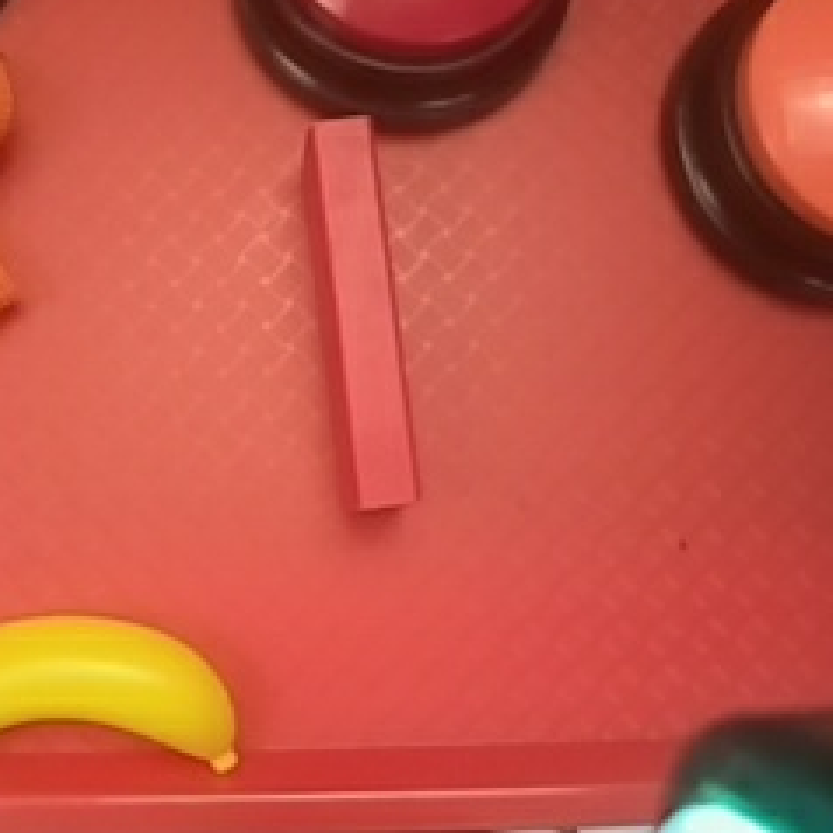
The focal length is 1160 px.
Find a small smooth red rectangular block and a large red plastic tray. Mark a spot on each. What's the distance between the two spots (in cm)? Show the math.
Small smooth red rectangular block: pixel (358, 313), depth ~ 29.7 cm
Large red plastic tray: pixel (715, 498), depth ~ 31.1 cm
Offset across the image ~ 11.0 cm
Depth offset = 31.1 - 29.7 = 1.4 cm
Total distance = sqrt(offset across the image**2 + depth offset**2) = sqrt(11.0**2 + 1.4**2) = 11.1 cm
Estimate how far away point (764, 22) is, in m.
0.28
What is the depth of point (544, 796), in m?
0.29
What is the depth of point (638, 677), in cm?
30.9
